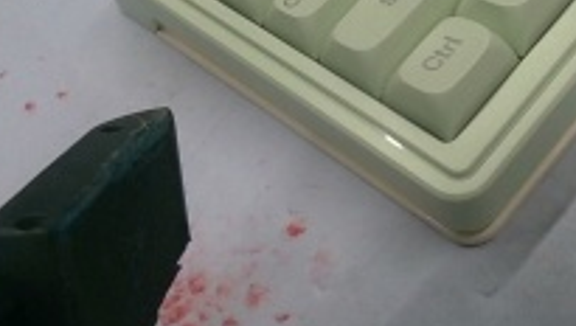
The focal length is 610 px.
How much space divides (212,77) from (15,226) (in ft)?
0.36

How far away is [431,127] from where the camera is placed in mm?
117

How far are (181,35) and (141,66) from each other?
0.02 meters

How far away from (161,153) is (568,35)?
0.261 ft

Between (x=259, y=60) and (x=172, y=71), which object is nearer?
(x=259, y=60)

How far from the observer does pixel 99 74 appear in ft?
0.66

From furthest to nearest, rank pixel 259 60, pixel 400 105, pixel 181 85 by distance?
1. pixel 181 85
2. pixel 259 60
3. pixel 400 105

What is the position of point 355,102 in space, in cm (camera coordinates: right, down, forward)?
(1.4, -1.2, 12.5)

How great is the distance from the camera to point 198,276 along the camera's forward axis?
149 mm

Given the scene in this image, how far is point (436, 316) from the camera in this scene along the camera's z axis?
0.12 metres

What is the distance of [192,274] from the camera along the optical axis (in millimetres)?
150

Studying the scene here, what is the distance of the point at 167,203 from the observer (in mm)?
101

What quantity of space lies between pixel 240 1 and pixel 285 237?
0.186 ft

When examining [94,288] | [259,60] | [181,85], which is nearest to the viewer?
[94,288]

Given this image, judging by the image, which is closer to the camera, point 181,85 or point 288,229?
point 288,229

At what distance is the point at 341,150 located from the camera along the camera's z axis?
0.14 meters

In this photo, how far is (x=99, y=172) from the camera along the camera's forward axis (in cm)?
8.5

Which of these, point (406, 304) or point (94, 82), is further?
point (94, 82)

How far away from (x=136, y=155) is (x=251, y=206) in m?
0.06

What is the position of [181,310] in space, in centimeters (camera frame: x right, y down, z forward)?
(-2.5, 3.5, 14.7)

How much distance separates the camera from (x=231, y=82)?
171 millimetres

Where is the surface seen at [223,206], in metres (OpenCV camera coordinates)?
(-0.016, 0.011, 0.156)
